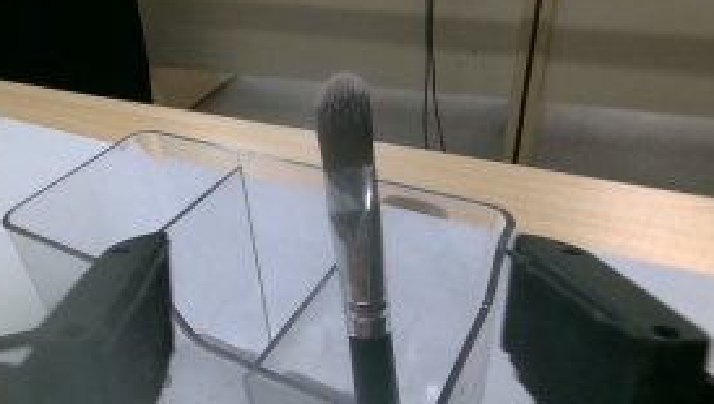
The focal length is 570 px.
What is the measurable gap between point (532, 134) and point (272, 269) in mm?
1329

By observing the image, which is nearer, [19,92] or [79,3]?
[19,92]

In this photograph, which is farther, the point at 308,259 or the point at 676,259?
the point at 676,259

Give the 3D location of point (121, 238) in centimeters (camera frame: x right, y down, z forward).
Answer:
(-8.0, 1.2, 18.4)

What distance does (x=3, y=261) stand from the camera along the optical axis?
291 millimetres

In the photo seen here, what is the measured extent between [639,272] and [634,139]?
1256 millimetres

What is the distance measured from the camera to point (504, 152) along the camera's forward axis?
1.497 meters

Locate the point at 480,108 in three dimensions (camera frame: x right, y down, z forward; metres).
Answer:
(0.302, -0.231, 1.470)

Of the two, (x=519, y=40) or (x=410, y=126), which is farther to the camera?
(x=410, y=126)

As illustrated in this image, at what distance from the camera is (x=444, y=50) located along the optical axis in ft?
4.543

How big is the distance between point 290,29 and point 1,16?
2.340 ft

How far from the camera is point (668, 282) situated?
266 millimetres

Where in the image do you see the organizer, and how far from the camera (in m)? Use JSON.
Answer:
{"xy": [131, 202], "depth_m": 0.186}

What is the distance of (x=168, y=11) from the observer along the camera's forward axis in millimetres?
1591

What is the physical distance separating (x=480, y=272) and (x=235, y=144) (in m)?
0.315

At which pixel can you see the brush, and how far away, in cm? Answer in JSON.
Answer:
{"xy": [363, 303], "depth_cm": 15.0}

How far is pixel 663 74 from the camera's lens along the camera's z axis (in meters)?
1.254

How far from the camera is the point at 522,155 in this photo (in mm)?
1471

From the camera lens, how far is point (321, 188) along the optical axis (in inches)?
6.63
